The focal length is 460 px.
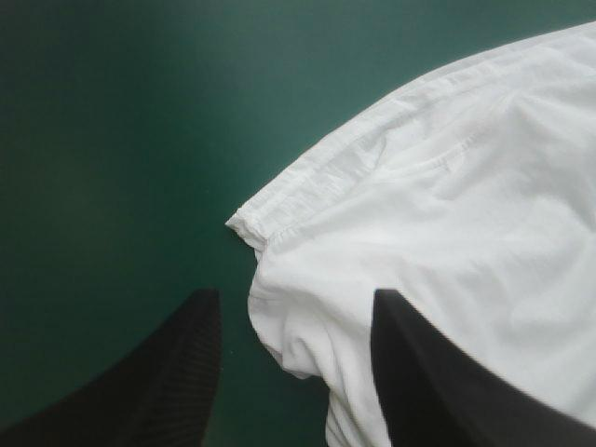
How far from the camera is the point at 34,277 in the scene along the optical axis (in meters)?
0.381

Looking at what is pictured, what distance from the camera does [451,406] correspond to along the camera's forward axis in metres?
0.068

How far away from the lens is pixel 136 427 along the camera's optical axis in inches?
2.45

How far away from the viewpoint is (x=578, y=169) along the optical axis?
1.164ft

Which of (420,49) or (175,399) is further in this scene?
(420,49)

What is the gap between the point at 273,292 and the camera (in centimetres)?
33.1

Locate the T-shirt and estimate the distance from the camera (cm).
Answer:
(447, 214), 34.9 cm

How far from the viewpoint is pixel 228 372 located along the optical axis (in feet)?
1.130

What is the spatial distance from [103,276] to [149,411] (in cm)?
33.8

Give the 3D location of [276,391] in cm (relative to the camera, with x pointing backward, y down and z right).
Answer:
(-33.8, 14.0, -1.3)

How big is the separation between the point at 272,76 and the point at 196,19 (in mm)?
93

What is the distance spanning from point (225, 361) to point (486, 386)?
0.299 metres

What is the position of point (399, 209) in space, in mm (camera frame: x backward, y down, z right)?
(-348, 7, 80)

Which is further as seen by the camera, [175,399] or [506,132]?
[506,132]

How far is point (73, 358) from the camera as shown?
36.1 centimetres

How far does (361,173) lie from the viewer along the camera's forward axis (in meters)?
0.367

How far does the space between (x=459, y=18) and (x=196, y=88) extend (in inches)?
9.44
